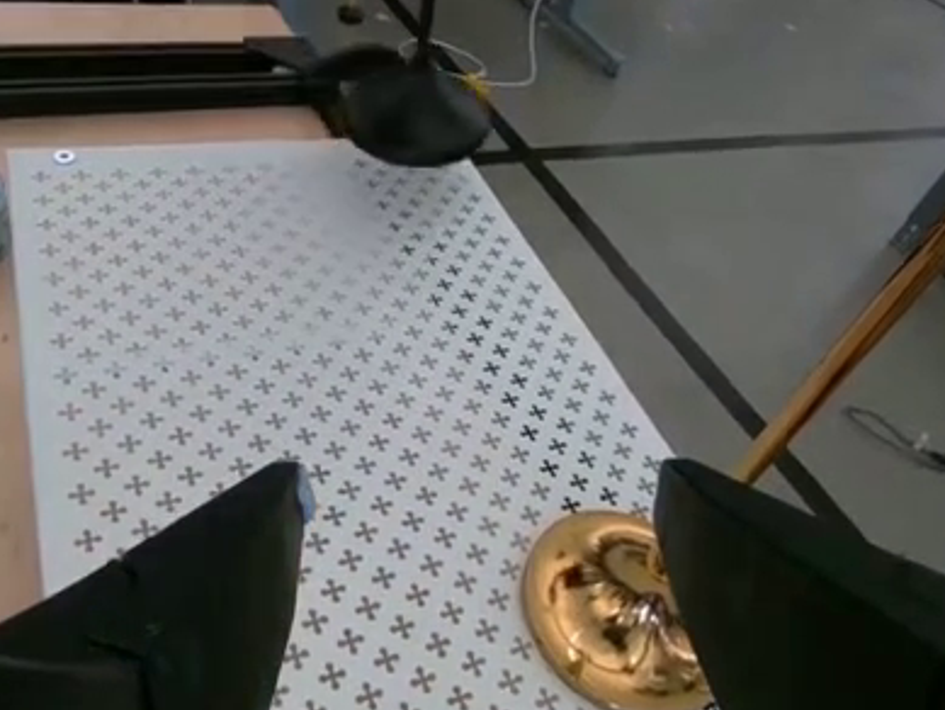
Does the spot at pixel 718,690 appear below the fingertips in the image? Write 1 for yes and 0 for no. 1
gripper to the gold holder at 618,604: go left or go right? Right
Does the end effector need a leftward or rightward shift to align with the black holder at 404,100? Left
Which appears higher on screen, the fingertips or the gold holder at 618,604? The fingertips
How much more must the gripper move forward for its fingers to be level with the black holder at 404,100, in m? 0.287 meters
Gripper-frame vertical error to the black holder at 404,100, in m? Up: 0.040 meters
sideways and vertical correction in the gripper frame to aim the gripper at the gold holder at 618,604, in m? Right: 0.052 meters and down: 0.092 meters
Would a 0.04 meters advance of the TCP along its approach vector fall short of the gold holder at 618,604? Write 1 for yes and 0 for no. 1
